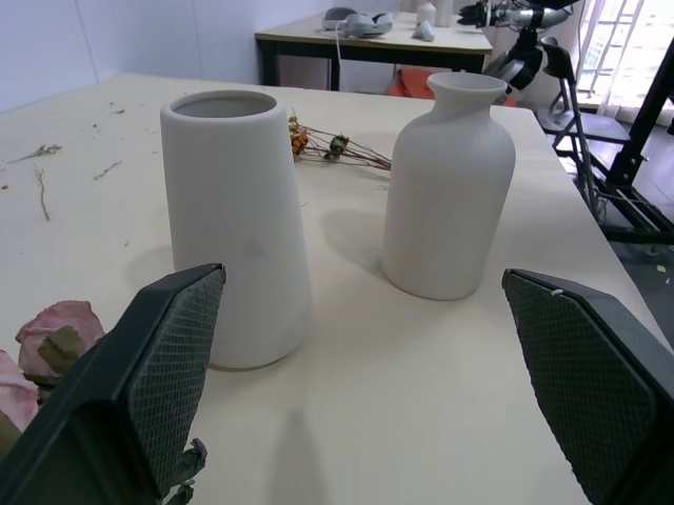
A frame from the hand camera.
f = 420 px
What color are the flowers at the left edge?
The flowers at the left edge are a dusty pink.

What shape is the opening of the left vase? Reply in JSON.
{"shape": "round"}

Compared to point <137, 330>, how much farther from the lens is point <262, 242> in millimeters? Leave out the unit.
141

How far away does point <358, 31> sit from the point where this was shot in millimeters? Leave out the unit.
1185

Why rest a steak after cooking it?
Resting lets the juices redistribute so the meat stays moist when cut.

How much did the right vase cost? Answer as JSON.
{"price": null, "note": "can't tell from the photo"}

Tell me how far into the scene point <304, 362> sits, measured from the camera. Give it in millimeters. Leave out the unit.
248

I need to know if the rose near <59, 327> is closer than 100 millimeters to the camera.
no

